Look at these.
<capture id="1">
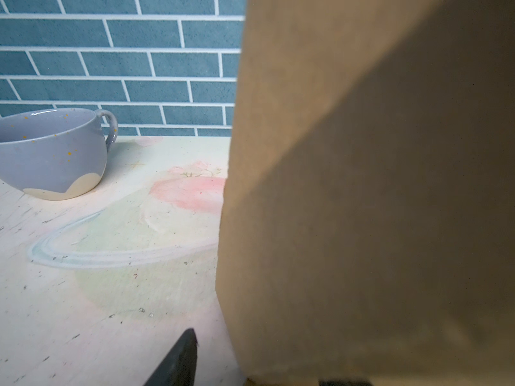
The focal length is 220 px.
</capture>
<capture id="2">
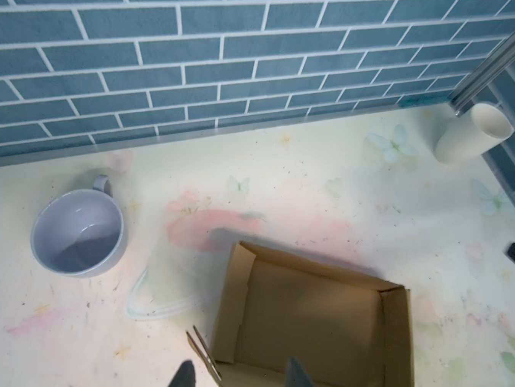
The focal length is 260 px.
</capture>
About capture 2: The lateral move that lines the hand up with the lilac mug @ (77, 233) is 10.6 inches to the left.
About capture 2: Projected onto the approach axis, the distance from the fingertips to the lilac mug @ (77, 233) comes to 12.1 inches.
